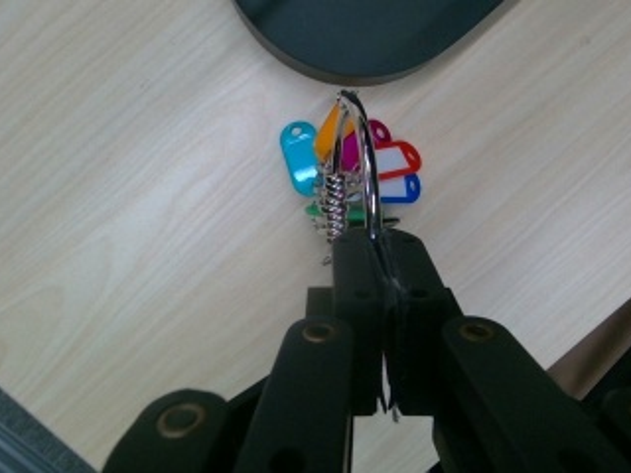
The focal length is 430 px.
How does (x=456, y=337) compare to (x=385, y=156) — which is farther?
(x=385, y=156)

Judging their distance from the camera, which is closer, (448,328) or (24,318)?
(448,328)

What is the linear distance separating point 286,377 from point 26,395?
0.278m

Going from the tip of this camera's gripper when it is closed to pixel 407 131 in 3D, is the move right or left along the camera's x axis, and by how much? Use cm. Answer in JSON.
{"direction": "right", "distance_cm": 4.0}

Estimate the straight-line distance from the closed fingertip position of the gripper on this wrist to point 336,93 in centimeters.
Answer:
16.2

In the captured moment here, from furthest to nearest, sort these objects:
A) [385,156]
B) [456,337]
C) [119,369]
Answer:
[119,369], [385,156], [456,337]

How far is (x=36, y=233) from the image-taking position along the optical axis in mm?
253

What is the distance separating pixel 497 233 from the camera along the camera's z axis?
263 millimetres

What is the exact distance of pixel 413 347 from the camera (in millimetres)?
80

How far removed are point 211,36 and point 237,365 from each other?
195mm

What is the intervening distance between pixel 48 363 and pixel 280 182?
18.0cm

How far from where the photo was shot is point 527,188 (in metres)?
0.259

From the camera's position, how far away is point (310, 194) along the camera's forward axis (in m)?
0.246

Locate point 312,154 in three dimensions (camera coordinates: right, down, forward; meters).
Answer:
(-0.001, -0.046, 0.238)

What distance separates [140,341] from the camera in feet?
0.867

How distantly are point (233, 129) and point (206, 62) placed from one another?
40 millimetres

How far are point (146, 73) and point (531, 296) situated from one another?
269mm

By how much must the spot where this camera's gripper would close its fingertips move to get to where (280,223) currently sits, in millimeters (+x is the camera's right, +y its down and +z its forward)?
(-35, -14, 145)

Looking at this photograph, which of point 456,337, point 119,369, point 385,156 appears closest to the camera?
point 456,337

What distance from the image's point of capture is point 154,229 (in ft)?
0.836

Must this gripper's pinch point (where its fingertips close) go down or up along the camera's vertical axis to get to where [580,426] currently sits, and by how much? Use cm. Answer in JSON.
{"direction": "down", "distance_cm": 1.7}

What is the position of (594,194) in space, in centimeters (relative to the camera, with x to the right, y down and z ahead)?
(17.6, -2.7, 26.1)

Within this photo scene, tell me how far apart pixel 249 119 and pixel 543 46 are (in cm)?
18.0

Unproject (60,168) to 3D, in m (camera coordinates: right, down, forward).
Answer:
(-0.146, -0.039, 0.248)

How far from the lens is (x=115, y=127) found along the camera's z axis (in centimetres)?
24.6

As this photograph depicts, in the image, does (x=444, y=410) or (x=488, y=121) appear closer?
(x=444, y=410)

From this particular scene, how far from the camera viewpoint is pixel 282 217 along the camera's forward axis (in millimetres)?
257
